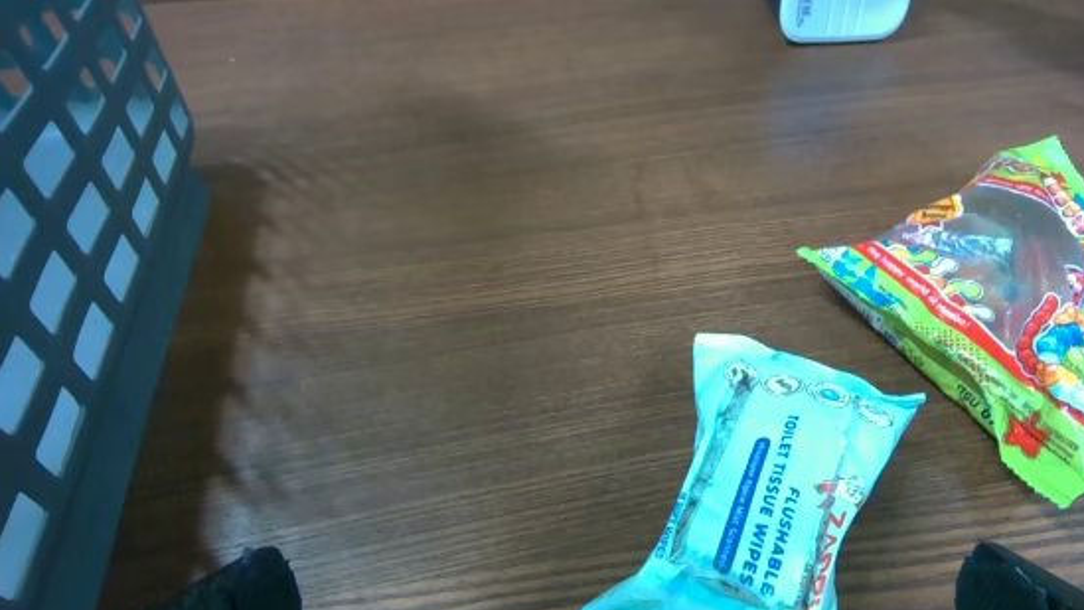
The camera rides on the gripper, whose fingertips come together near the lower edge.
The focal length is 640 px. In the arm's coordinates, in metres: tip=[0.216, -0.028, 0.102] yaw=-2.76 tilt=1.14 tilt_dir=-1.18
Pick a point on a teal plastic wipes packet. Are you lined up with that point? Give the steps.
Teal plastic wipes packet: at (729, 593)
Going straight down, the gripper lands: below the image
Gap right in the image ≈ 0.025 m
Gap up in the image ≈ 0.025 m
Image right, in the arm's axes = (cos(yaw), sin(yaw)) = (cos(-2.76), sin(-2.76)) = (-0.928, -0.372)
Image up, in the arm's axes = (-sin(yaw), cos(yaw)) = (0.372, -0.928)
Move = gap right × image right + gap up × image up = 0.025 × (-0.928, -0.372) + 0.025 × (0.372, -0.928) = (-0.014, -0.033) m
Goal = tip + move = (0.216, -0.028) + (-0.014, -0.033) = (0.202, -0.061) m
Length of the move = √((-0.014)² + (-0.033)²) = 0.036 m
Lined up (within 0.02 m)? 0.036 ≥ 0.02, so no
